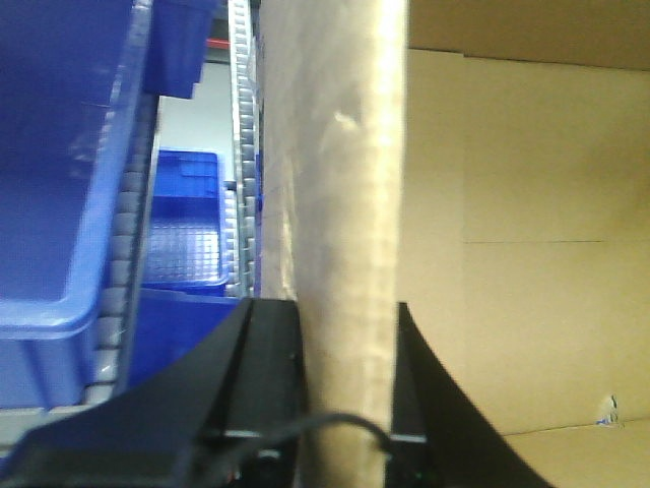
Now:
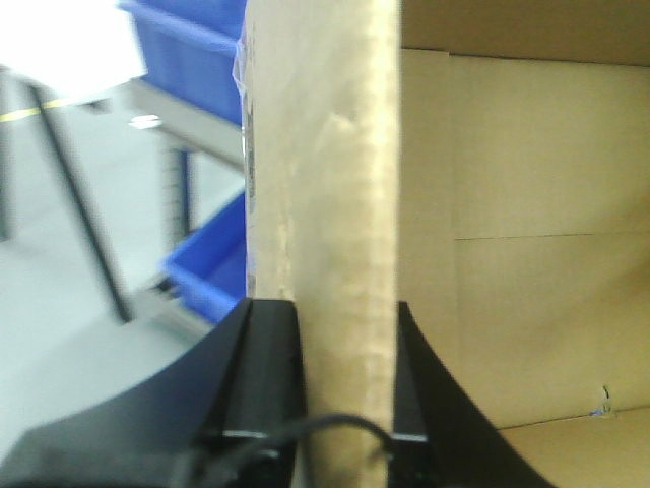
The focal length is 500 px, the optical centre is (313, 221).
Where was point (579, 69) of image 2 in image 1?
[601, 76]
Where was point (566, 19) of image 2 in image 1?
[587, 26]
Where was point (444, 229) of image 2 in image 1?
[458, 232]
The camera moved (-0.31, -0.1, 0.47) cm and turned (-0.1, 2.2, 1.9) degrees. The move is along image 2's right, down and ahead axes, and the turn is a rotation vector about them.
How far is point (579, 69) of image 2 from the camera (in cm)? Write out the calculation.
Match in image 1: (601, 76)
Lens distortion: small
With the camera's turn undone = (601, 76) rotated by (0.1, -2.2, -1.9) degrees = (571, 69)
Parallax in x = 571 − 579 = -8 px, too small to triangulate
Estimated depth ≈ 35.1 cm
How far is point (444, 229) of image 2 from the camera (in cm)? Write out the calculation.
Match in image 1: (458, 232)
Lens distortion: small
With the camera's turn undone = (458, 232) rotated by (0.1, -2.2, -1.9) degrees = (438, 227)
Parallax in x = 438 − 444 = -6 px, too small to triangulate
Estimated depth ≈ 33.2 cm
